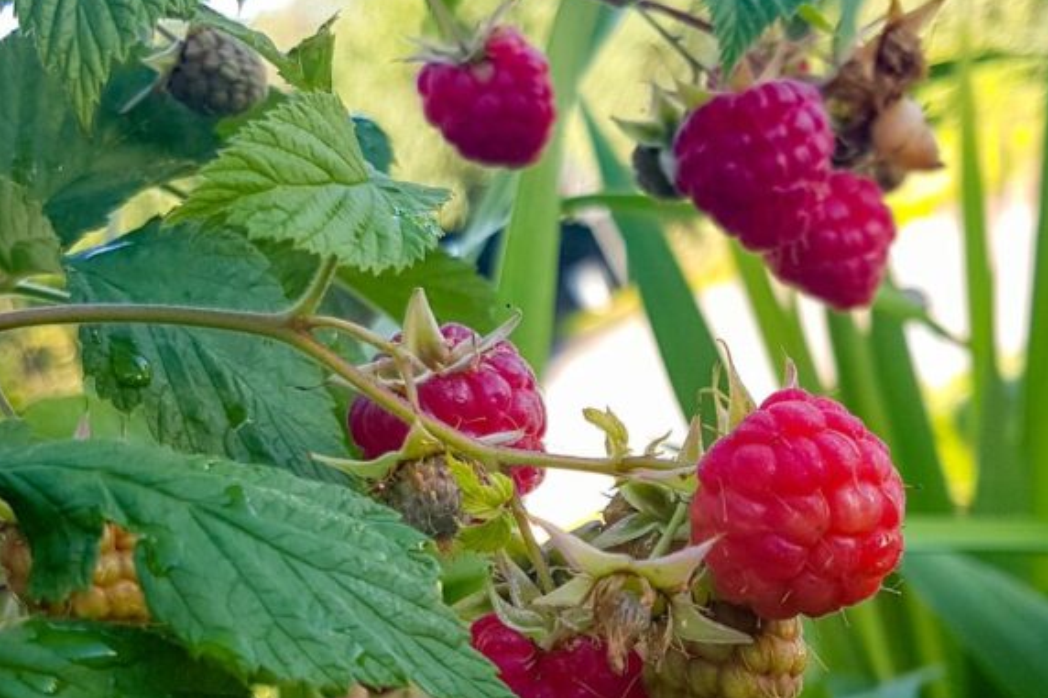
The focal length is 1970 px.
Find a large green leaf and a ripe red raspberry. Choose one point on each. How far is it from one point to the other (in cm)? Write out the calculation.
Large green leaf: at (251, 565), depth ~ 15.7 cm
Ripe red raspberry: at (799, 508), depth ~ 18.0 cm
Difference in the image plane ~ 4.9 cm
Depth difference = 18.0 - 15.7 = 2.3 cm
Distance = sqrt(difference in the image plane**2 + depth difference**2) = sqrt(4.9**2 + 2.3**2) = 5.4 cm
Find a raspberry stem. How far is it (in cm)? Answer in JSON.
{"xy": [185, 312], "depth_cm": 18.4}
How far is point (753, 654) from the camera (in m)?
0.191
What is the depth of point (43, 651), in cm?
15.9
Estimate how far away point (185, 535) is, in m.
0.156
